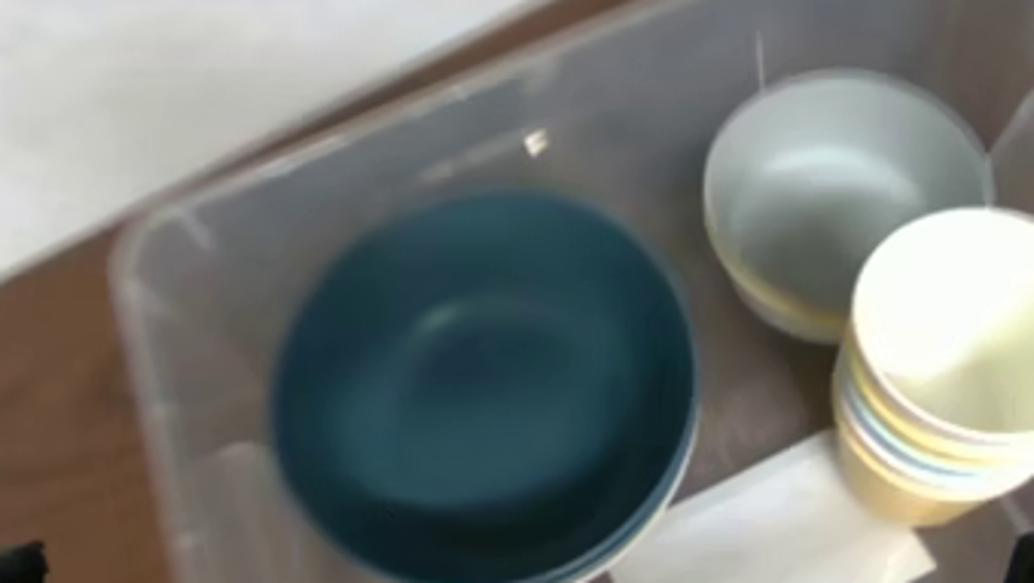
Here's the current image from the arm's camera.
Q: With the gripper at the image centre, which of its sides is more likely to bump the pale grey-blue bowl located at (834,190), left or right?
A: Right.
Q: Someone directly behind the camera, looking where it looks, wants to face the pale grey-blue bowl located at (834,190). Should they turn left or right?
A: Right.
